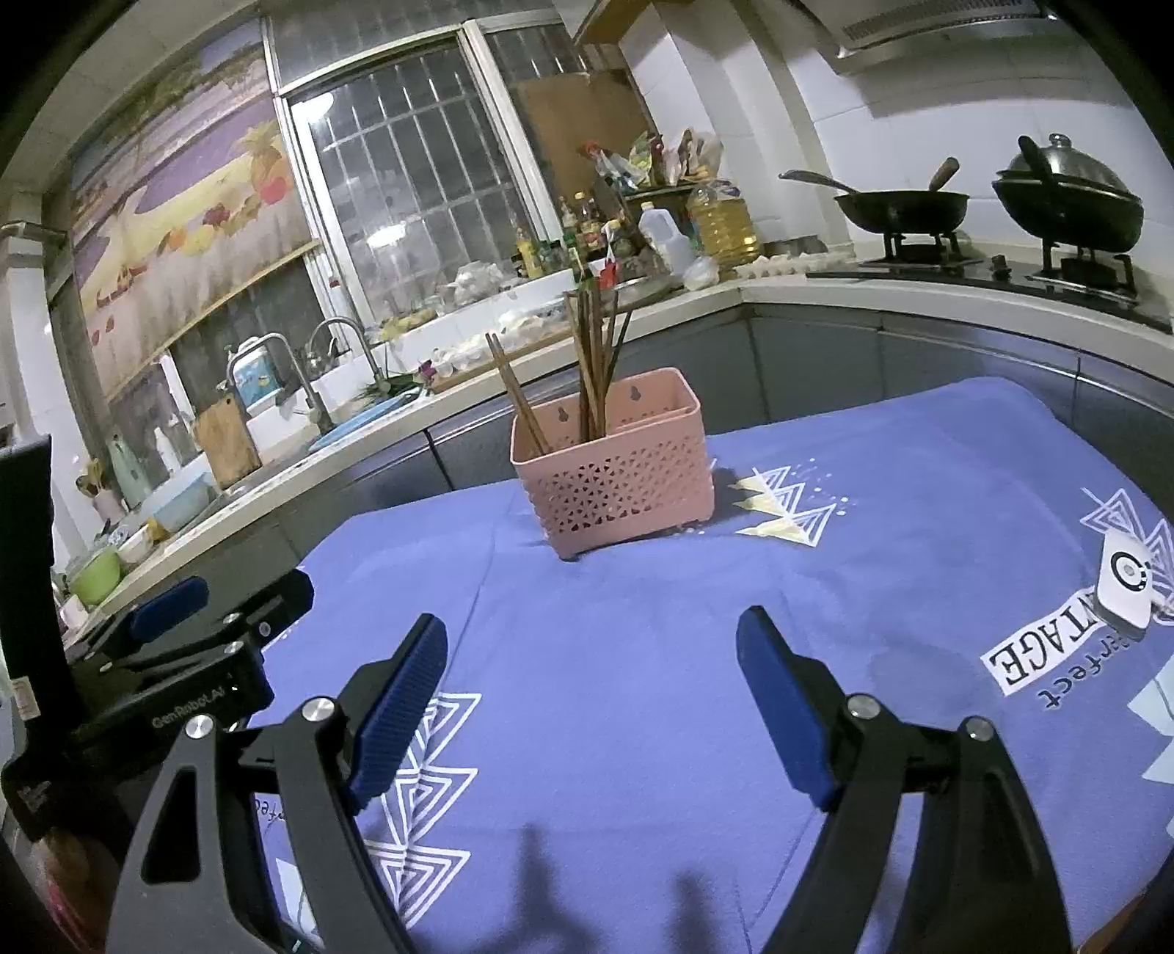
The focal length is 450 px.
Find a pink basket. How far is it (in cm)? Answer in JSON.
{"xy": [637, 481], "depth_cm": 37.6}
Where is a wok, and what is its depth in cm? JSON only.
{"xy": [894, 210], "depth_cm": 55.0}
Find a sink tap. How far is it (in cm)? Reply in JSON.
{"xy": [320, 415], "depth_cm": 105.1}
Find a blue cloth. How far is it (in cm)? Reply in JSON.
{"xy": [593, 789], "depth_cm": 21.8}
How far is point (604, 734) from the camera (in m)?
0.249
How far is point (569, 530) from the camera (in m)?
0.398
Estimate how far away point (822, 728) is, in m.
0.067
